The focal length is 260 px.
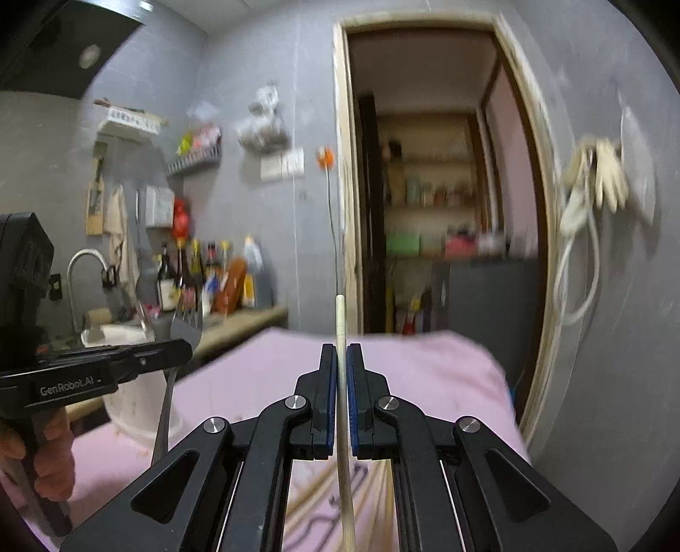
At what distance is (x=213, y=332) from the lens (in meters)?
0.62

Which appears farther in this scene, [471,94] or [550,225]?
[471,94]

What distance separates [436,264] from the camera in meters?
1.37

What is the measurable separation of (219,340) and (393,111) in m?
2.10

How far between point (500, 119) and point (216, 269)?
186.0 cm

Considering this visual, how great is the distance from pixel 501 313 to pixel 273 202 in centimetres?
106.5

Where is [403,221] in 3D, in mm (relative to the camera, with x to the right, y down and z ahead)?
(532, -497, 2020)

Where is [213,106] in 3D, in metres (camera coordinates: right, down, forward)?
(-0.573, -0.818, 0.901)

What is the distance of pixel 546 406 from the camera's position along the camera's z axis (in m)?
0.65

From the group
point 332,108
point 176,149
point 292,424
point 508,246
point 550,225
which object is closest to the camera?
point 292,424

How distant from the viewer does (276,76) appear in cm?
79.7

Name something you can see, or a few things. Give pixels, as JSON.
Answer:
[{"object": "chopstick", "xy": [341, 323]}]

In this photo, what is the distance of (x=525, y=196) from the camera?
109.9 cm

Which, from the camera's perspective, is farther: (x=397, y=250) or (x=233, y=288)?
(x=397, y=250)

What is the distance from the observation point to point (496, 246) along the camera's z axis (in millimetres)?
1252

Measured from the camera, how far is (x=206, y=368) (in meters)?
0.41

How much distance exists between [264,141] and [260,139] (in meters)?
0.01

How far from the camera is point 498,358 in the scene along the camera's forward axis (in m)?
1.04
